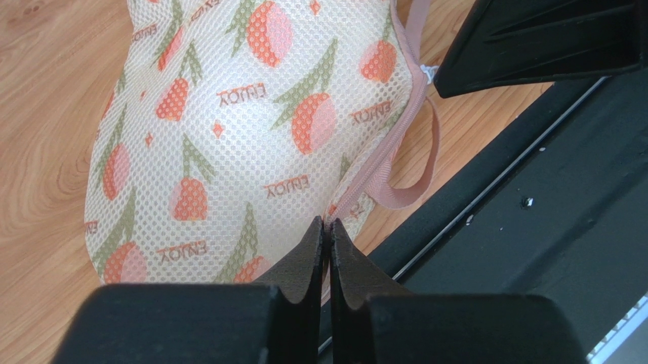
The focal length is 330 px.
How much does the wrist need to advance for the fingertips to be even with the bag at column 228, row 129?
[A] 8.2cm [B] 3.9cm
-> B
